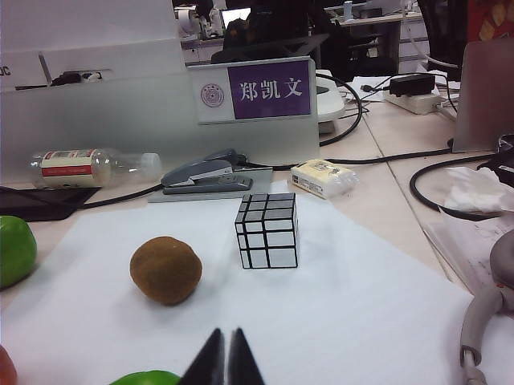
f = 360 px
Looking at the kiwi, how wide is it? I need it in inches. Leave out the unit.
3
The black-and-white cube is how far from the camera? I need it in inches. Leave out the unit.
14
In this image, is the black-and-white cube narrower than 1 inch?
No.
